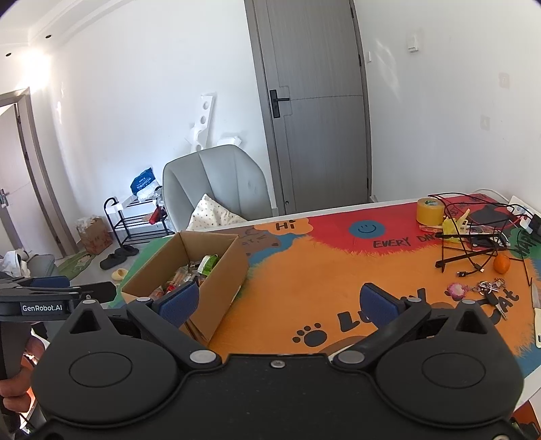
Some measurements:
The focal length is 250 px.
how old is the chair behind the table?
can't tell from the photo
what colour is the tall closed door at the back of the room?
grey
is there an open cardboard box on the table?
yes, there is
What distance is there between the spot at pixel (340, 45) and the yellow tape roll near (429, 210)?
about 5.5 feet
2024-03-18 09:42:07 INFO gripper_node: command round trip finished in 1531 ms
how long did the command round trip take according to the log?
the log says the round trip took 1531 ms.
